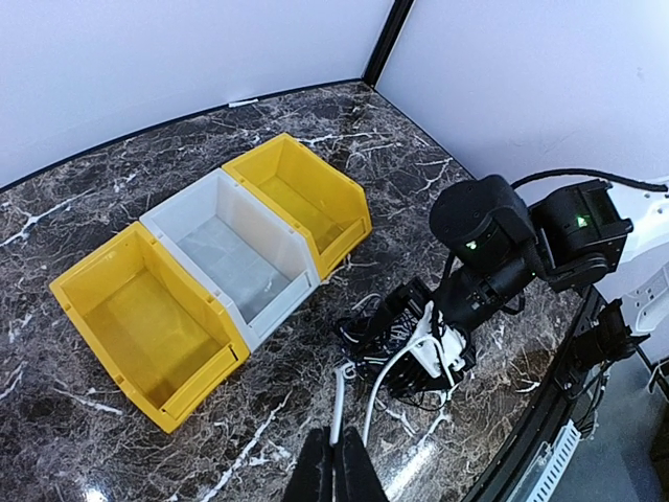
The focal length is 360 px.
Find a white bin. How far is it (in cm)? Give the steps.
Pixel: (224, 235)
Endpoints: (187, 188), (291, 310)
Size in the image = sqrt((291 - 187)**2 + (310 - 188)**2) = 160 px
Actual size ~ 18.3 cm
Depth = focal length * actual size / size in the image = 360 * 18.3 / 160 = 41.2 cm
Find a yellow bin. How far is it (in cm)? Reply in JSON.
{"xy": [165, 340], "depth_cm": 35.8}
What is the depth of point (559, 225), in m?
0.264
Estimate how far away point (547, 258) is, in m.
0.264
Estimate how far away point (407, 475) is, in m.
0.347
